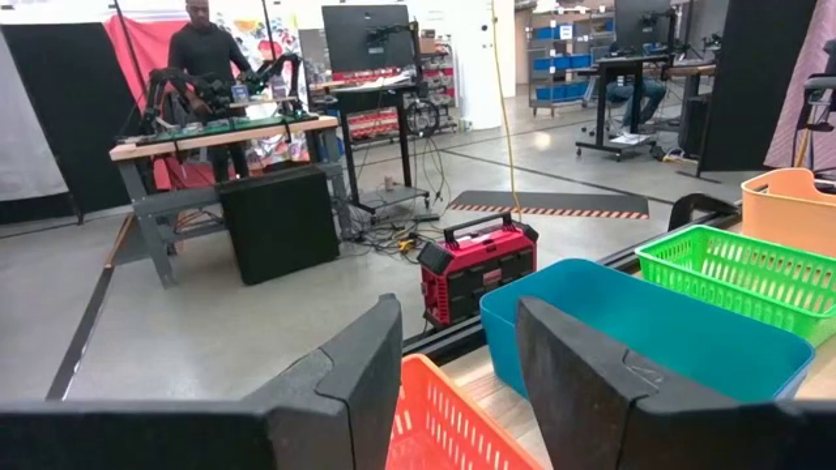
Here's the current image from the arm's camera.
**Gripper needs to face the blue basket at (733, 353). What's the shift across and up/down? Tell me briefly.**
About 20.7 cm to the right and 12.0 cm down.

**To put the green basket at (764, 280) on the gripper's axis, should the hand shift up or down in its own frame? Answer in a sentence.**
For pointing at the green basket at (764, 280), the required vertical shift in the gripper's frame is down.

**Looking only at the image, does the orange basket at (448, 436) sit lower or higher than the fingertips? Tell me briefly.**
In the image, the orange basket at (448, 436) appears lower than the fingertips.

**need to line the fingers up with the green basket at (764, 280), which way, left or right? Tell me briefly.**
Right!

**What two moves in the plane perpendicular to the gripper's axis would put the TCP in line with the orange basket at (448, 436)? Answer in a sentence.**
To center the orange basket at (448, 436) on the tool axis, the gripper moves 0.6 cm to the right and 15.1 cm down.

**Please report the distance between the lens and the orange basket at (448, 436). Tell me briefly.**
26.4 cm, roughly.

